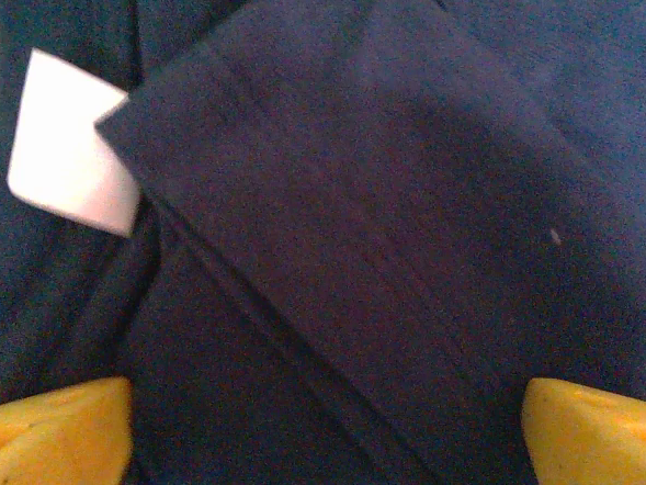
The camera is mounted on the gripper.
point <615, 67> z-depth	9.4cm
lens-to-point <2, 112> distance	8.4cm
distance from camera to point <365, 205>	9.2cm
